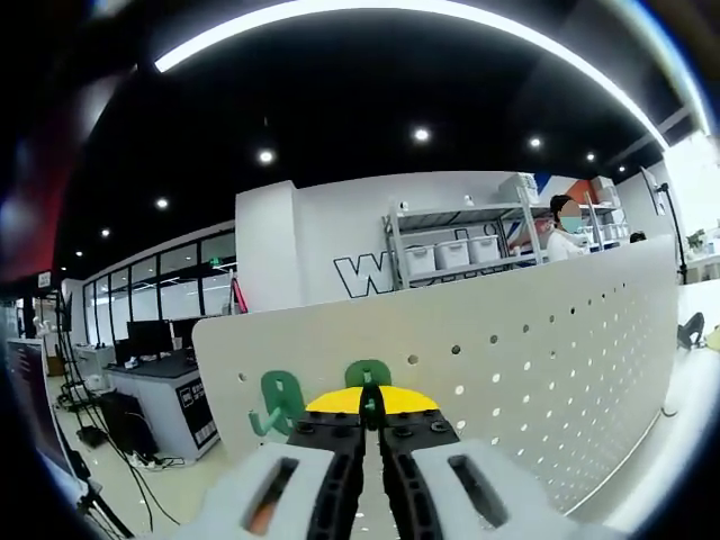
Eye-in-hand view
[request] What's the camera's distance to the dark ceiling at (370, 101)?
[reply] approximately 6.6 feet
[request] How much is the distance from the dark ceiling at (370, 101) to the metal shelving rack at (449, 254)?
[reply] approximately 5.8 feet
[request] Between the metal shelving rack at (449, 254) and the spot at pixel (506, 402), which is further from where the shot was taken?
[reply] the metal shelving rack at (449, 254)
[request] Tell me how far into the scene the spot at pixel (453, 226) sits, measured from the camera.
[reply] approximately 8.7 feet
